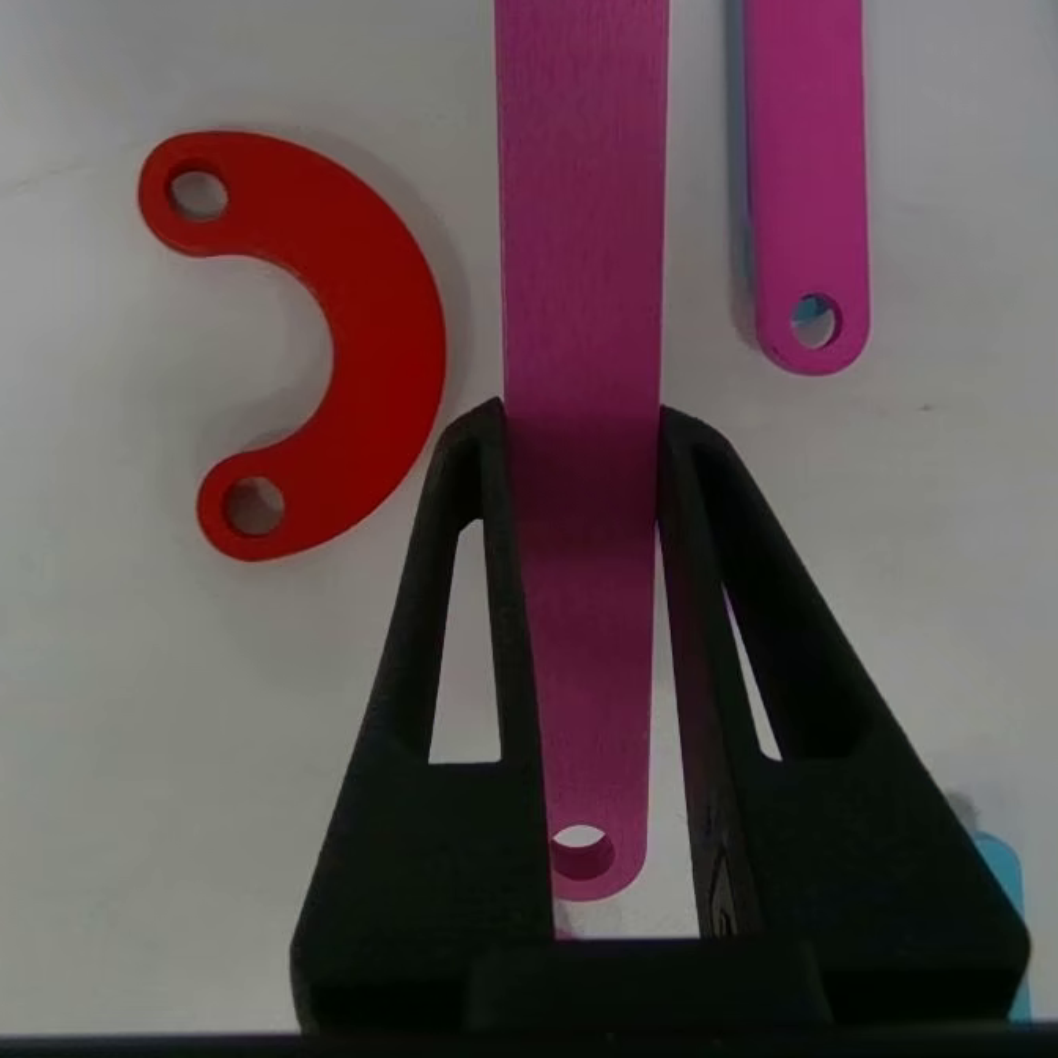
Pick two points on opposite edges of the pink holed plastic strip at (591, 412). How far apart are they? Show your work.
Actual span ≈ 1.8 cm
Edge pixels: (507, 412), (657, 412)
Span in pixels = 657 - 507 = 150 px
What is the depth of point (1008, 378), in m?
0.19
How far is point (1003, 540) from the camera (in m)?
0.19
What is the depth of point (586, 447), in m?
0.12
